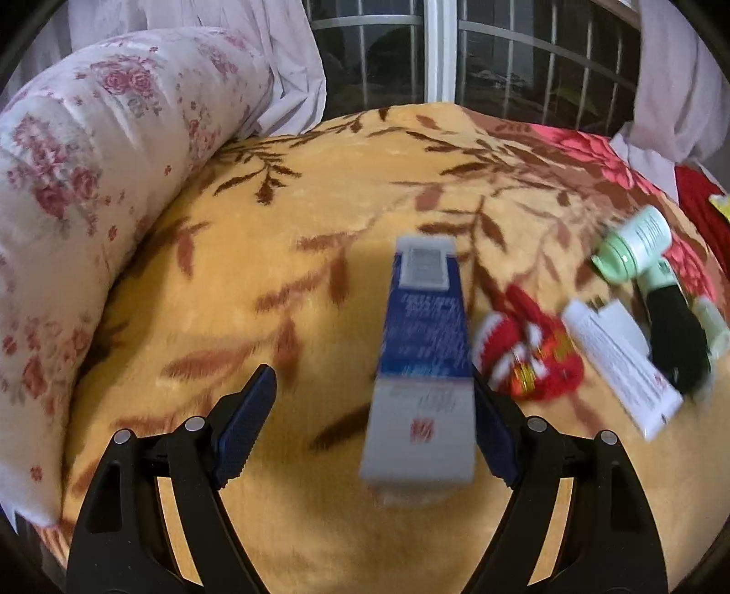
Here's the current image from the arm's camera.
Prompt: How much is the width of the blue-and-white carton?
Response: 3.1 cm

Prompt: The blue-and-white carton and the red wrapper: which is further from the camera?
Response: the red wrapper

